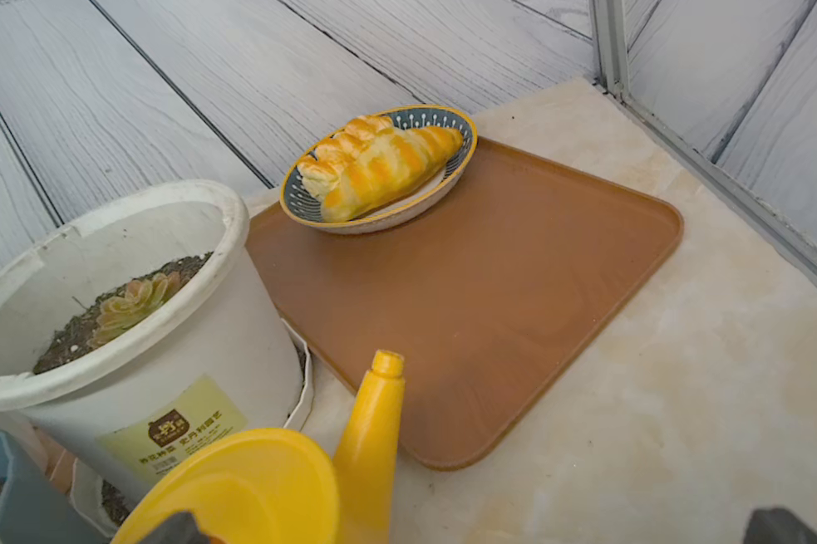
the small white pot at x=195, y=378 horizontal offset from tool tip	Left by 16 centimeters
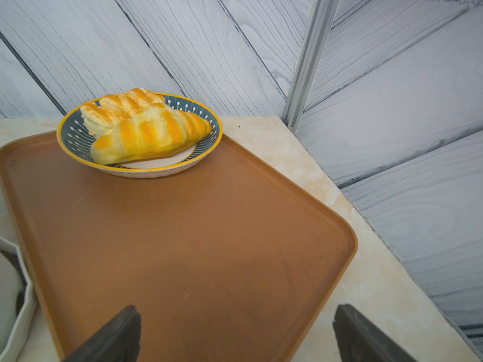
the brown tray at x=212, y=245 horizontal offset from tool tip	Left by 3 centimeters
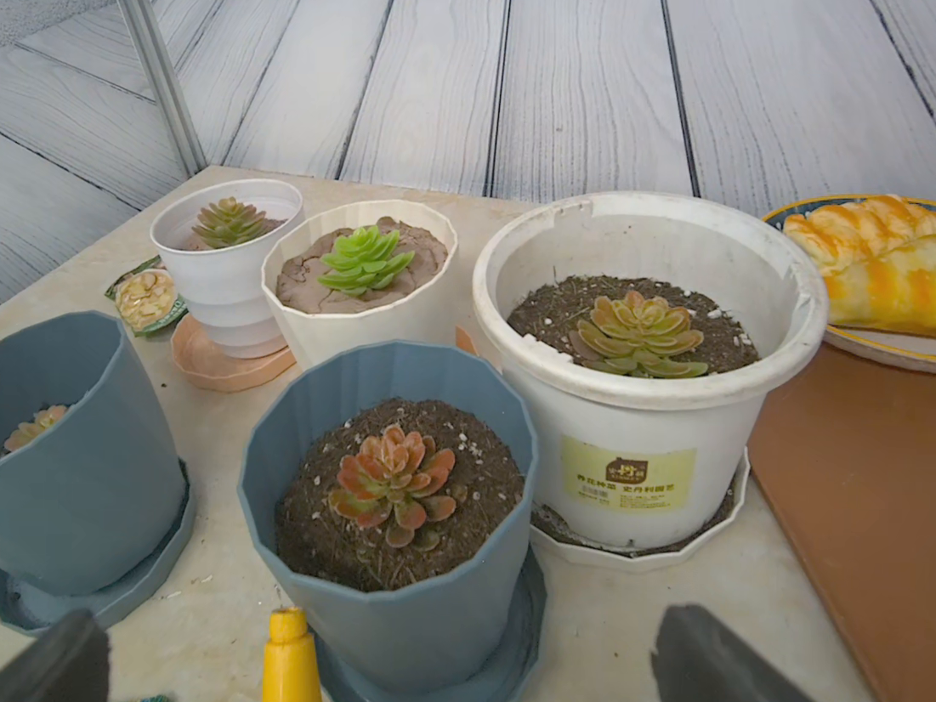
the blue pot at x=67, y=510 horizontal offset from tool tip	Left by 17 centimeters
